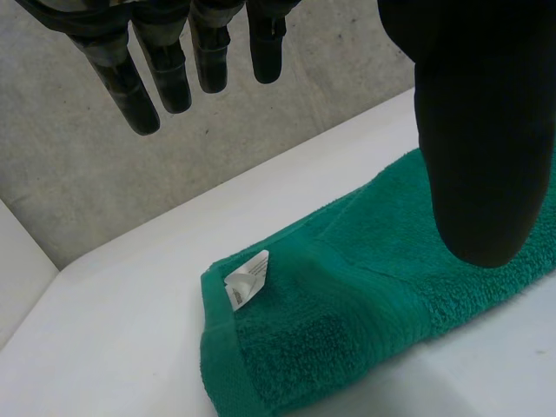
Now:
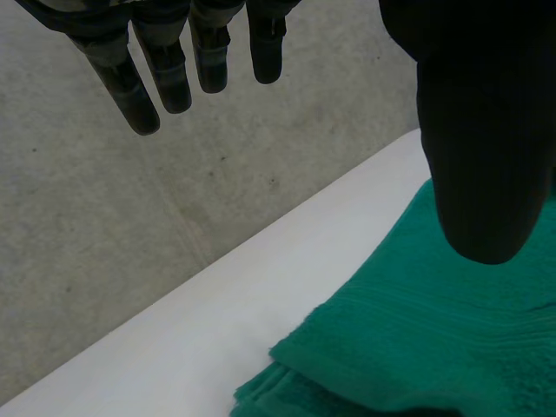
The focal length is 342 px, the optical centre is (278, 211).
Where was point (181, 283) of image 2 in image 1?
[298, 144]
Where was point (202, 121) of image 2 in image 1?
out of view
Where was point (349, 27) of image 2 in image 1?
out of view
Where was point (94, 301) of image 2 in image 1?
[225, 146]
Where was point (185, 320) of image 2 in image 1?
[311, 165]
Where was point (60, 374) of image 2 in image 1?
[199, 200]
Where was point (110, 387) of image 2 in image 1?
[251, 204]
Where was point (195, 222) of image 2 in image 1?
[319, 86]
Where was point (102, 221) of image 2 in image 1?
[237, 71]
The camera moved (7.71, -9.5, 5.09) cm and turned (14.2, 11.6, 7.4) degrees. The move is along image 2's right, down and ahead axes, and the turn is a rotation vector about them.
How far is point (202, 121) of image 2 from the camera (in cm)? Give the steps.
In image 1: out of view, so can't triangulate
Depth by eye ≈ 66.3 cm
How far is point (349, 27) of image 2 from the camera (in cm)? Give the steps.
In image 1: out of view, so can't triangulate
Depth by eye ≈ 83.1 cm
